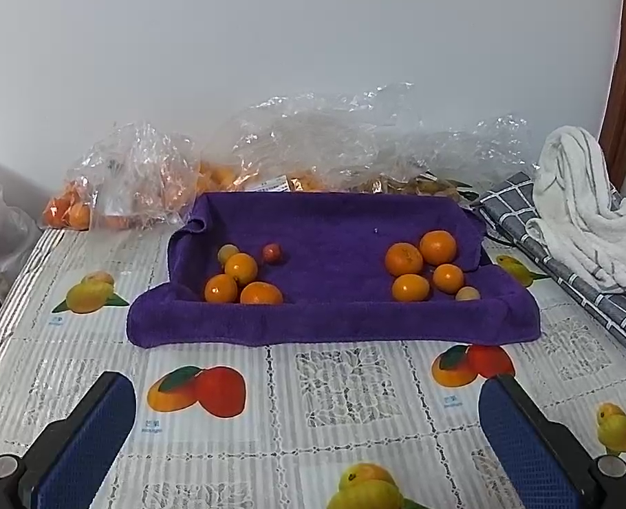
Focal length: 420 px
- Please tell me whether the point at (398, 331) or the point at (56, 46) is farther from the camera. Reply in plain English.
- The point at (56, 46) is the more distant one.
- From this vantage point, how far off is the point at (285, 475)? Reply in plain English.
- The point at (285, 475) sits about 27.2 centimetres away.
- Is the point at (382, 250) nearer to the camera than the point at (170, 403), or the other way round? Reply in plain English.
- Closer: the point at (170, 403)
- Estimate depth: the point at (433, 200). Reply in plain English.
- About 53.7 centimetres from the camera.
